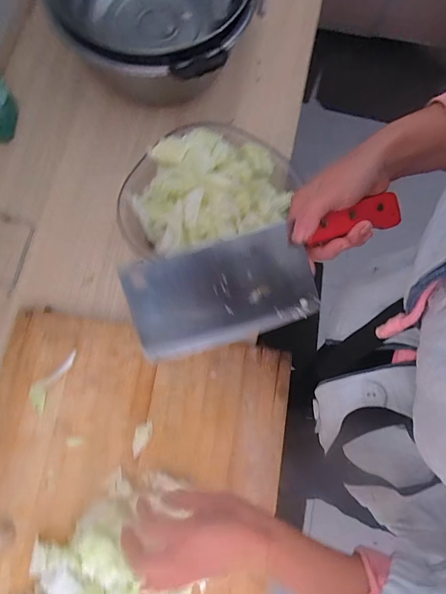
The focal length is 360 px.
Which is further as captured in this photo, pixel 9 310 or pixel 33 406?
pixel 9 310

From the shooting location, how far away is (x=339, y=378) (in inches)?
14.82

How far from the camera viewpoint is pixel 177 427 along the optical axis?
1.391ft

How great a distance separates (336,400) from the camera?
0.368 m

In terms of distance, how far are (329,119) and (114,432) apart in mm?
1570

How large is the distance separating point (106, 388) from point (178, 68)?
1.357 feet

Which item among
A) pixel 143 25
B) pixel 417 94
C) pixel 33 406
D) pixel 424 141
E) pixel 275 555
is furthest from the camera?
pixel 417 94

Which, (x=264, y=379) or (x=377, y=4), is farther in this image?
(x=377, y=4)

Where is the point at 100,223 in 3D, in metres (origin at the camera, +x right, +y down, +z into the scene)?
(-0.180, -0.104, 0.529)

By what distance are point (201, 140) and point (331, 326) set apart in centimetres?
27.3

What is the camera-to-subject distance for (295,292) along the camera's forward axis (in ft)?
1.091

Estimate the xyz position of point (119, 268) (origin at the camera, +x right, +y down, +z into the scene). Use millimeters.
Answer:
(-87, -22, 299)

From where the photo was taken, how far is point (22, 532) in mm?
379

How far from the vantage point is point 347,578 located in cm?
25.4

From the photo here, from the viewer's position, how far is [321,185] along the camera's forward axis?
33.4 centimetres

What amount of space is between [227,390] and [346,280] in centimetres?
19.7

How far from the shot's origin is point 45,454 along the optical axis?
1.340ft

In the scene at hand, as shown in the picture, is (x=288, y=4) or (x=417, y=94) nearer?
(x=288, y=4)

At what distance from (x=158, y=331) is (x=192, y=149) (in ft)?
0.824

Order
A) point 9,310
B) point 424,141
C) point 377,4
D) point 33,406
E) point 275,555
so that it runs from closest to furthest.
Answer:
point 275,555
point 424,141
point 33,406
point 9,310
point 377,4

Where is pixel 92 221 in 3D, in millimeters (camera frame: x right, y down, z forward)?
(-191, -106, 528)

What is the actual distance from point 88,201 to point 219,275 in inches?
12.76

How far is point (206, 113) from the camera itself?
621mm
